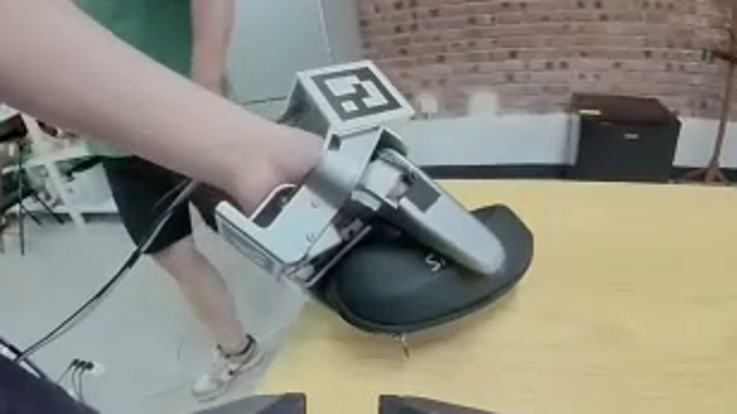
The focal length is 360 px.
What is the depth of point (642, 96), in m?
1.442
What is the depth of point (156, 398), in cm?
105.9
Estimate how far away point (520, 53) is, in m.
1.560
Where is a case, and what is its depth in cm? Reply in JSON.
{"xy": [443, 281], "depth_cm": 21.7}
